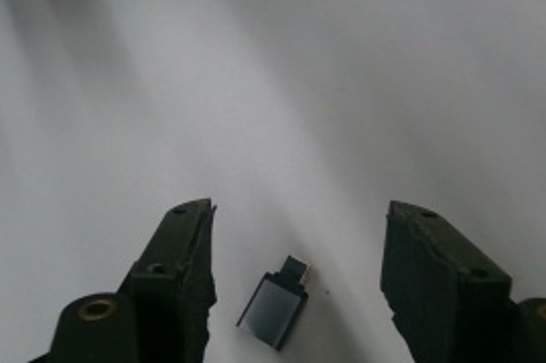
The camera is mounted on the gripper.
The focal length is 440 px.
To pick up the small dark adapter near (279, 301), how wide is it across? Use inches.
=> 0.5 inches
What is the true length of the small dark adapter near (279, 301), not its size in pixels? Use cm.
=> 2.5 centimetres
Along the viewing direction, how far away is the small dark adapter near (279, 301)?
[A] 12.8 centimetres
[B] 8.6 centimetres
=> A
